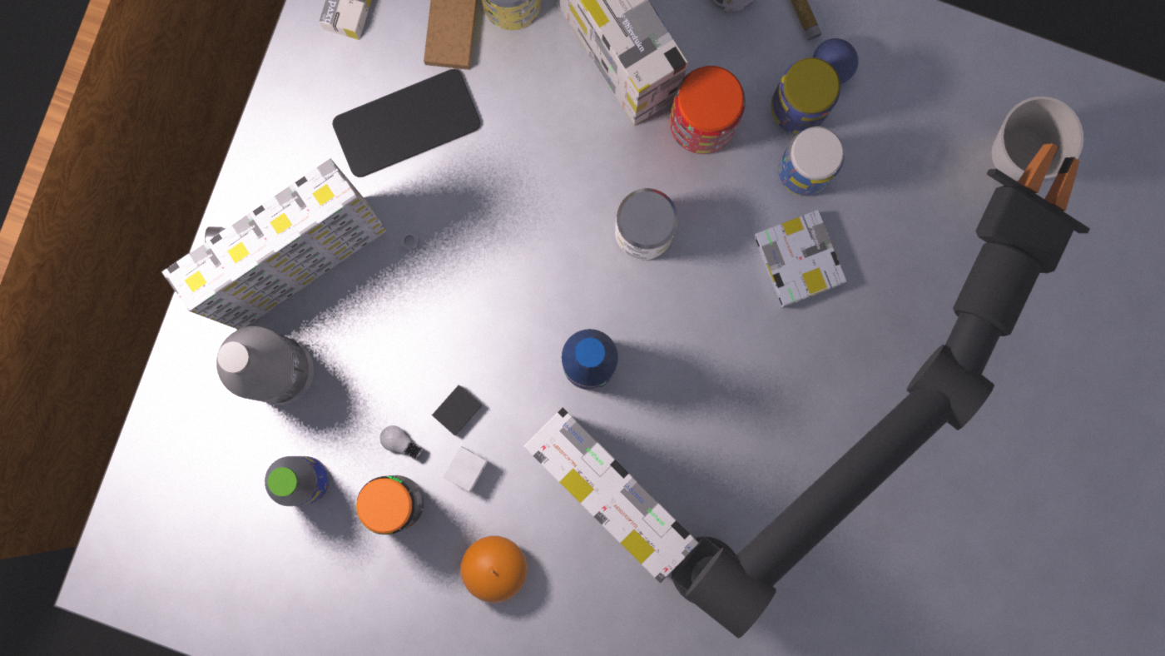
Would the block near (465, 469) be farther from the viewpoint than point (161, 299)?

no

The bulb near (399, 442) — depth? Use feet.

about 7.2 ft

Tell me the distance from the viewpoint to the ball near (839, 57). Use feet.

about 7.2 ft

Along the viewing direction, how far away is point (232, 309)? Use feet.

about 6.8 ft

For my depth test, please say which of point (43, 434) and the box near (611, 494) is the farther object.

point (43, 434)

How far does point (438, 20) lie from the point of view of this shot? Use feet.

about 7.3 ft

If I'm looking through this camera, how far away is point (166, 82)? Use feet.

about 8.0 ft

